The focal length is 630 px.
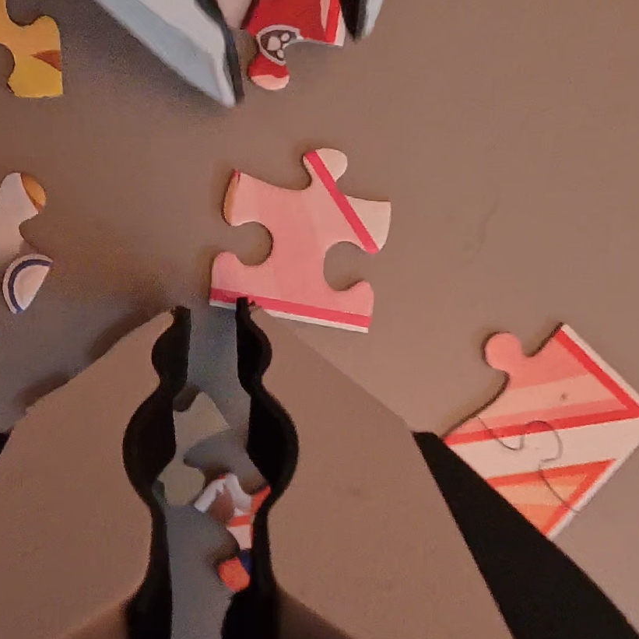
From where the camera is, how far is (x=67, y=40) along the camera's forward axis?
14.7cm

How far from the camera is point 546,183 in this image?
0.176 metres

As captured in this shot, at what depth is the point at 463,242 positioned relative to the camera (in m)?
0.171

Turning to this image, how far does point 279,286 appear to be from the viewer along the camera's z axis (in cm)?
15.9

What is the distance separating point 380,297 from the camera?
16.6cm

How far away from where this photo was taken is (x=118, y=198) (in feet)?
0.492
